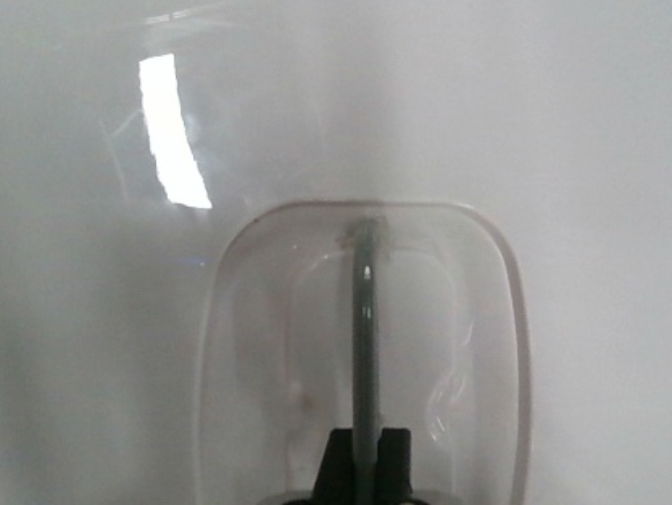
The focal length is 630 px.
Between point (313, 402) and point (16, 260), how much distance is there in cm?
9.0

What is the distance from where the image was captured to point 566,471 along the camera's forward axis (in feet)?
0.641

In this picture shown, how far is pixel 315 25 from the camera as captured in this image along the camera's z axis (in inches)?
7.49

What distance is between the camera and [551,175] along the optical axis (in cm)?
20.2

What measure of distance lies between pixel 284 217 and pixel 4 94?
0.262ft

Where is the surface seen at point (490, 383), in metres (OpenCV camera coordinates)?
(0.051, 0.043, 0.202)

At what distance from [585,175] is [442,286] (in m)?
0.061

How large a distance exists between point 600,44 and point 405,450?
14.8 cm

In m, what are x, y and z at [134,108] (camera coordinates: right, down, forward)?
(-0.056, -0.040, 0.180)

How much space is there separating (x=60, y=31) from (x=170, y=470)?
0.124 metres

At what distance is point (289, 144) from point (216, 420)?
0.083 m

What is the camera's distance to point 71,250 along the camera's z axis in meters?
0.175

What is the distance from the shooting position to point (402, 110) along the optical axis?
196mm

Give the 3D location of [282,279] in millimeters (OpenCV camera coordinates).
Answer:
(-16, 8, 192)

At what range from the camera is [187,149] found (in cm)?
18.3

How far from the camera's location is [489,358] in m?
0.202

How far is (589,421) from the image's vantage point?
197mm

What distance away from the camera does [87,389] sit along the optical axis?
0.175 meters
